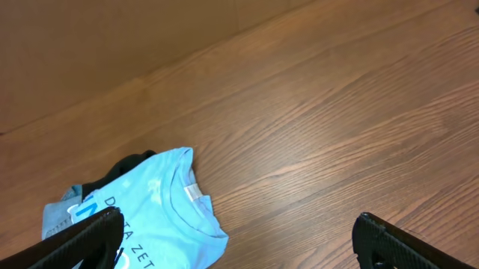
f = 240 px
**Question:** In the wrist image, what vertical offset does the T-shirt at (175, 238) have from the end effector's pointing axis in centimetres? Round it. Format: JSON Positive means up.
**Answer:** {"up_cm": -26}

**Question:** distance gripper fingertips→the black garment at (129, 163) in centimetres? Round it. Format: JSON
**Answer:** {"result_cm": 40}

**Question:** Is the T-shirt left or right of the robot hand? Format: JSON
**Answer:** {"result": "left"}

**Question:** Is the small white tag at (191, 189) left or right of the gripper, and by how much in centimetres? Round it. Format: JSON Count right as positive.
**Answer:** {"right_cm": -9}

**Question:** Looking at this photo, what's the depth of the T-shirt in centimetres? Round it. Format: JSON
**Answer:** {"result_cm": 40}

